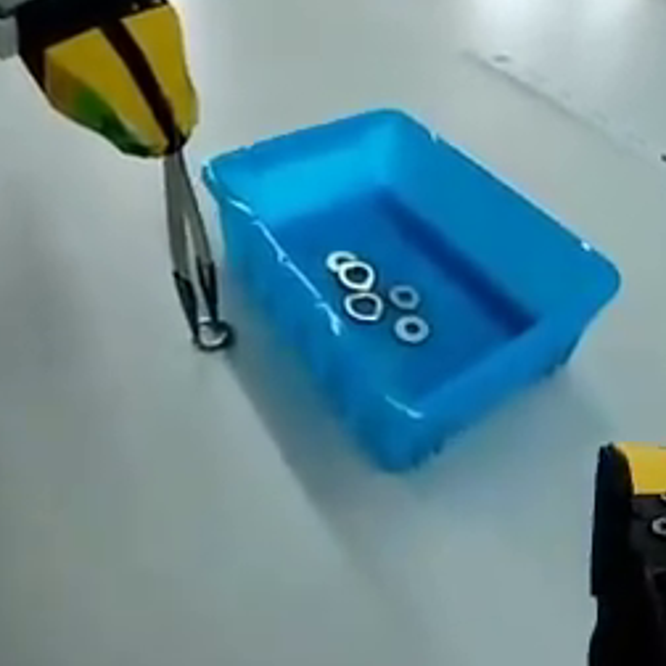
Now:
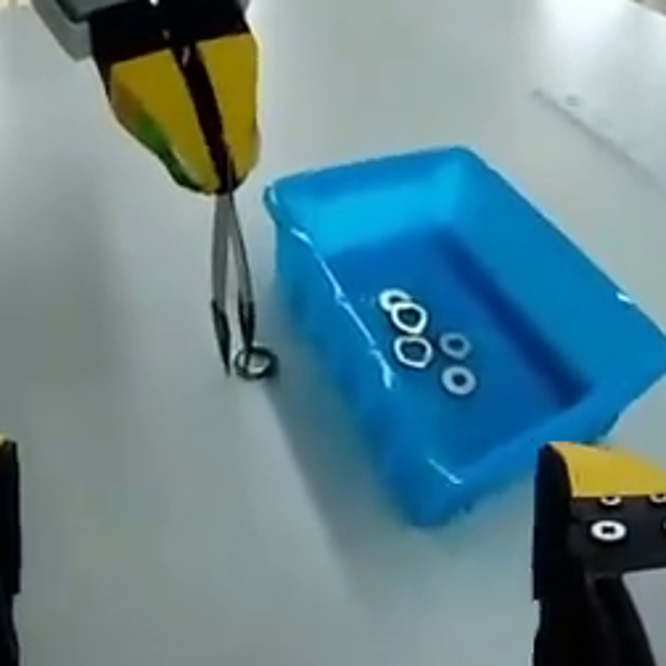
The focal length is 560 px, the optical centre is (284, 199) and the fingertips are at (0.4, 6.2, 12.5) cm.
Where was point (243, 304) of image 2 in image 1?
[204, 271]
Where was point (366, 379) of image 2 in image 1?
[317, 335]
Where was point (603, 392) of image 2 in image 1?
[550, 322]
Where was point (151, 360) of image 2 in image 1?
[110, 352]
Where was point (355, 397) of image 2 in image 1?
[311, 355]
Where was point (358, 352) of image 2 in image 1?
[307, 311]
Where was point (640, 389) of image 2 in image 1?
[588, 316]
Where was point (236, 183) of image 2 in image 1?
[182, 140]
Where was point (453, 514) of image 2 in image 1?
[422, 456]
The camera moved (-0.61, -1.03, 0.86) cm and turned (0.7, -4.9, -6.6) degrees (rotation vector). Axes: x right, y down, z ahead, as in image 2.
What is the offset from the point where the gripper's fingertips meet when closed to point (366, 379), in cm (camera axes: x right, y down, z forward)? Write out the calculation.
Same point in image 1: (317, 335)
Lens distortion: too large to triangulate
Estimated depth ≈ 19.6 cm
Right of the camera ≈ 3.0 cm
Down from the camera ≈ 6.6 cm
From the fingertips = (right, down, depth) − fingertips = (3.0, 6.6, 19.6) − (0.4, 6.2, 12.5) = (2.6, 0.4, 7.1) cm
Would closing now pinch that exact spot? no
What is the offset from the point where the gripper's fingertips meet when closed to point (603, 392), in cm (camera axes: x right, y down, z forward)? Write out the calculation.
Same point in image 1: (550, 322)
Lens distortion: too large to triangulate
Estimated depth ≈ 16.7 cm
Right of the camera ≈ 11.4 cm
Down from the camera ≈ 6.9 cm
From the fingertips = (right, down, depth) − fingertips = (11.4, 6.9, 16.7) − (0.4, 6.2, 12.5) = (11.0, 0.7, 4.2) cm
Would closing now pinch that exact spot? no
